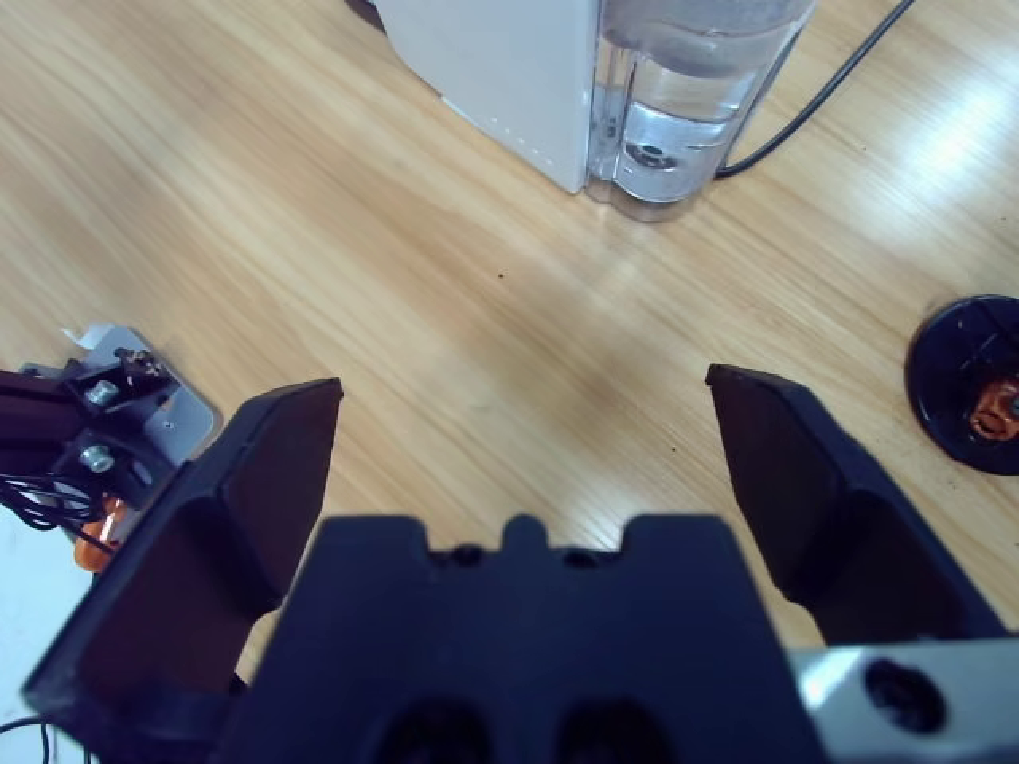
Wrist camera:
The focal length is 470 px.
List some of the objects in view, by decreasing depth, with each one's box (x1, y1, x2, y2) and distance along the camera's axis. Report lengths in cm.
1. round black plastic base: [906, 296, 1019, 474]; 28.0 cm
2. white coffee machine: [374, 0, 817, 220]; 23.1 cm

